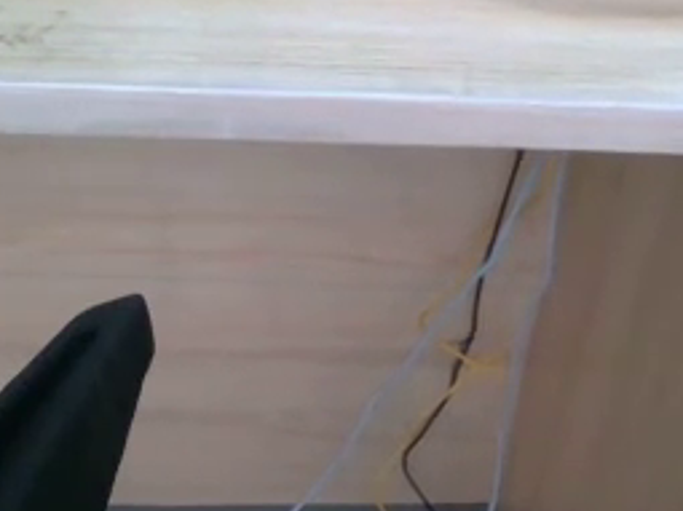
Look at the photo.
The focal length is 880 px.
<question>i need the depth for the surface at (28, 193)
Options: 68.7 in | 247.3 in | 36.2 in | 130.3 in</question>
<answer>36.2 in</answer>
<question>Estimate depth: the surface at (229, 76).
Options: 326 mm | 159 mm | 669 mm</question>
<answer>326 mm</answer>
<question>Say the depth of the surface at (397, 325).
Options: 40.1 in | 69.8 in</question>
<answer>40.1 in</answer>
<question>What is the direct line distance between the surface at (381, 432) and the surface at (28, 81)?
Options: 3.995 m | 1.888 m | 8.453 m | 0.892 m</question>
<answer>0.892 m</answer>
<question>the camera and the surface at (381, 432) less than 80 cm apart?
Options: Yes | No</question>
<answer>No</answer>
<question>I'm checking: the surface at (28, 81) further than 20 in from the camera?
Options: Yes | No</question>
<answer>No</answer>
